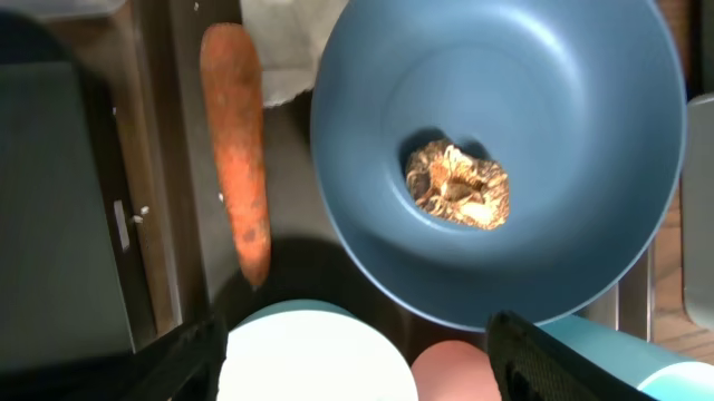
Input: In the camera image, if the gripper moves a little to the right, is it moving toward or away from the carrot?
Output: away from
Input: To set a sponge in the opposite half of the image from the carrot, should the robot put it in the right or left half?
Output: right
